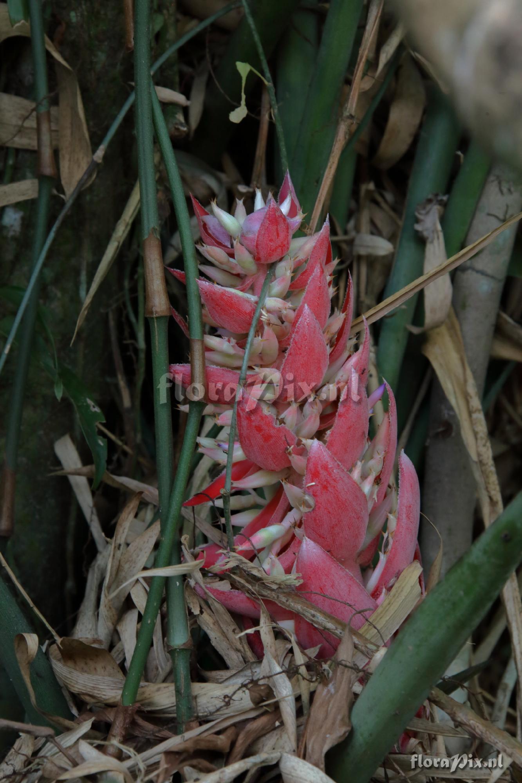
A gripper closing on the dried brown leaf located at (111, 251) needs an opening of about 0.3 in.
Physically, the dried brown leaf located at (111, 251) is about 4.6 in in length.
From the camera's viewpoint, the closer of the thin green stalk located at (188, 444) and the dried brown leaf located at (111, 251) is the thin green stalk.
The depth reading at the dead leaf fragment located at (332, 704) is 19.0 in.
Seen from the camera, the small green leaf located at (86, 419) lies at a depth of 25.8 in.
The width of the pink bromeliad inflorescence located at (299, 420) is 4.0 in.
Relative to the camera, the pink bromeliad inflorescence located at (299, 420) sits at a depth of 20.7 in.
